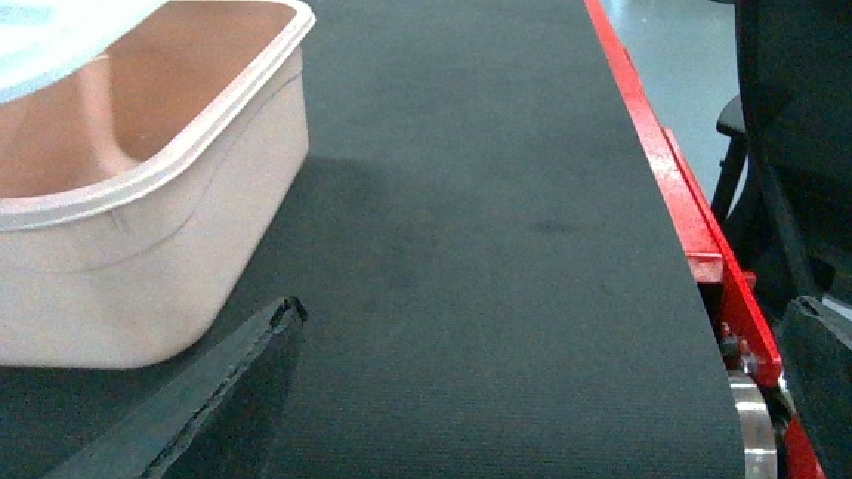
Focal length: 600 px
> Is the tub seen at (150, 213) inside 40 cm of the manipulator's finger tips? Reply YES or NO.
YES
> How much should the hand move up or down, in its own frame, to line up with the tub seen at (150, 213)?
down: 9.0 cm
